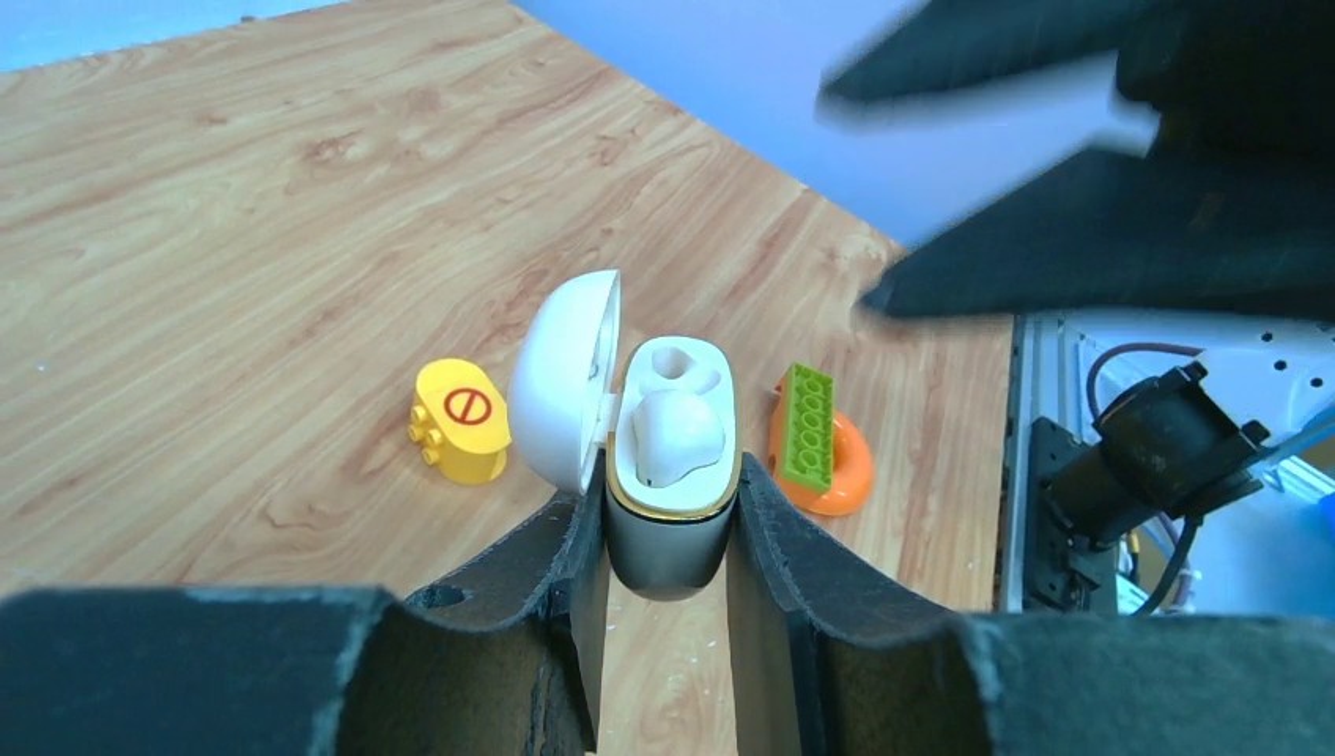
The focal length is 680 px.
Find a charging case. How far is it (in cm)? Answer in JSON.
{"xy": [572, 418], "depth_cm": 10.2}
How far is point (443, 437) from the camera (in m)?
0.34
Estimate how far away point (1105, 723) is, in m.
0.03
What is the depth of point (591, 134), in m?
0.63
